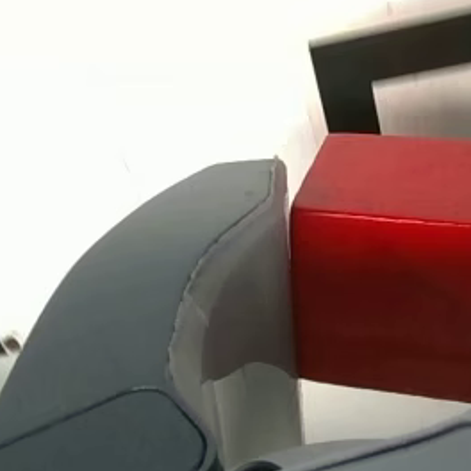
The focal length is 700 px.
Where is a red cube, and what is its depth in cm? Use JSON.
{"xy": [400, 220], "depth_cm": 11.4}
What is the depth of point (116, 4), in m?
0.24
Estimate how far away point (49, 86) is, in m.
0.25
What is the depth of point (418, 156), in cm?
13.9
